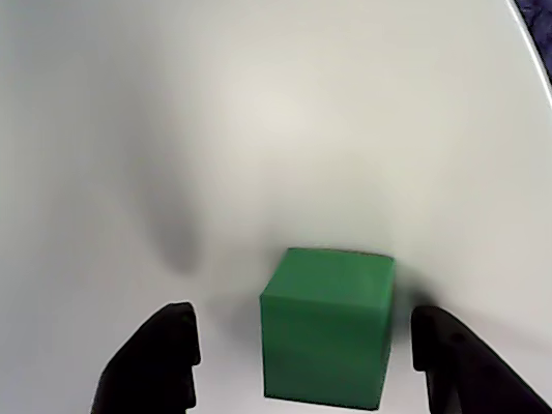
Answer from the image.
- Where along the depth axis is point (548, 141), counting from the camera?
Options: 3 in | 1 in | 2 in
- 3 in
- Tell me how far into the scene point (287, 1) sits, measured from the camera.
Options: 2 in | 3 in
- 3 in
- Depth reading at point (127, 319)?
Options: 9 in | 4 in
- 4 in
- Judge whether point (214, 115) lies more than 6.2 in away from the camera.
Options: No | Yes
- No
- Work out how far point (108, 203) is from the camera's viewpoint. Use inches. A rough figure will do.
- 4 in
